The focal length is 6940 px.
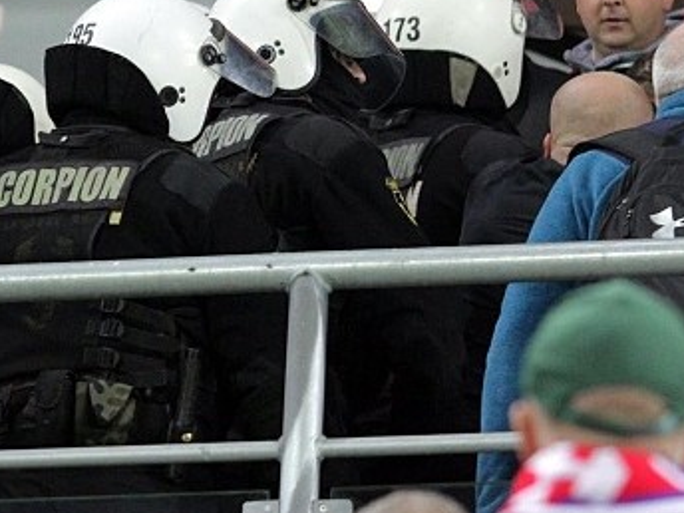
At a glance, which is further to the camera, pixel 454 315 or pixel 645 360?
pixel 454 315

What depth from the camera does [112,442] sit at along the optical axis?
50.8 feet

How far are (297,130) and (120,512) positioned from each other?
217 cm

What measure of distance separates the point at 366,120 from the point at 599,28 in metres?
1.70

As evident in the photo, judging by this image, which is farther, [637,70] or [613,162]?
[637,70]

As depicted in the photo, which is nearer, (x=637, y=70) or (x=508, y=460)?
(x=508, y=460)

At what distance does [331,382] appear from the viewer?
15567 millimetres

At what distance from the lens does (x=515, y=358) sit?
47.8ft

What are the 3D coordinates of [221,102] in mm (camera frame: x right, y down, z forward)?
(-313, -401, 18068)

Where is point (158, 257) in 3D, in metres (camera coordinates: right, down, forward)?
(-0.42, 0.00, 15.77)

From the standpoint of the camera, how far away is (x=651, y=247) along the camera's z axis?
560 inches

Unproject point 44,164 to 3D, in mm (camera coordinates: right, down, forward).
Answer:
(-689, -214, 16091)

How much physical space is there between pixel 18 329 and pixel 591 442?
6897mm

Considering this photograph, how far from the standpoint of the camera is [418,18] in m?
19.2

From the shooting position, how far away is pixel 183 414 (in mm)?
15471

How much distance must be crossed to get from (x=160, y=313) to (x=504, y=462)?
1.34 meters

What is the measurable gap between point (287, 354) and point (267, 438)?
453 millimetres

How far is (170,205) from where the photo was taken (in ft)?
51.8

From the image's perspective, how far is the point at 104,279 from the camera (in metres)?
15.0

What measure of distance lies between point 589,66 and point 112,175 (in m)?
4.11

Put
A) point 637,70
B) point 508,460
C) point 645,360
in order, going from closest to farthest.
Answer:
point 645,360 < point 508,460 < point 637,70

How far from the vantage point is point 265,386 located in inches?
607

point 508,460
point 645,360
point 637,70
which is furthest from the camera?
point 637,70
